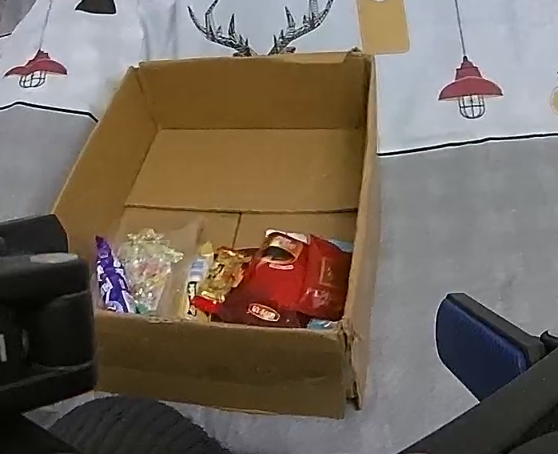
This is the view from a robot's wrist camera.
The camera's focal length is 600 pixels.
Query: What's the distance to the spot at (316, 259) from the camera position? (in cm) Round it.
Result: 54cm
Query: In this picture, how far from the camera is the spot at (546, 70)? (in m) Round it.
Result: 0.67m
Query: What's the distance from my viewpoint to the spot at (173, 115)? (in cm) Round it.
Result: 72cm
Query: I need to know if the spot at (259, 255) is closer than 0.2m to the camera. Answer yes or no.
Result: no
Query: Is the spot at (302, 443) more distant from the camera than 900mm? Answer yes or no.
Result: no
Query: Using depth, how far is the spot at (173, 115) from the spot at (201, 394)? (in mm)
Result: 358mm
